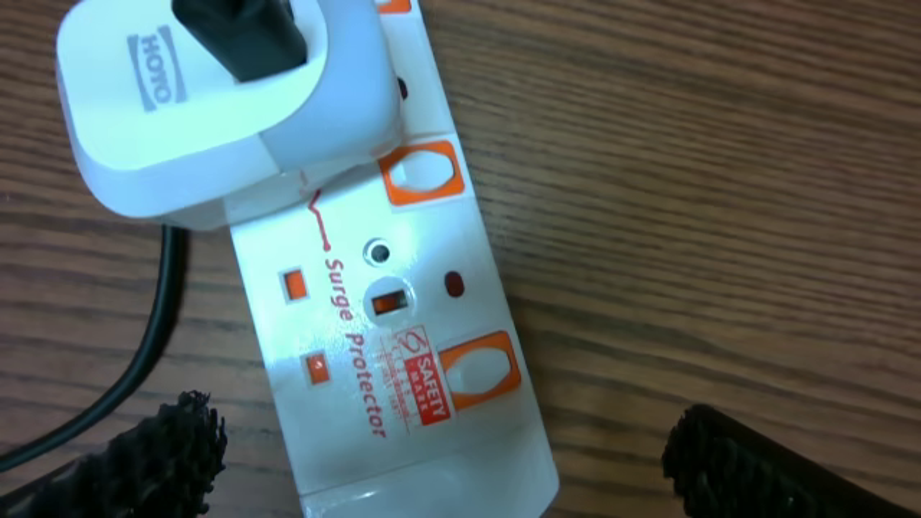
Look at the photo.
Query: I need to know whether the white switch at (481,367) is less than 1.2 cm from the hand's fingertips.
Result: nope
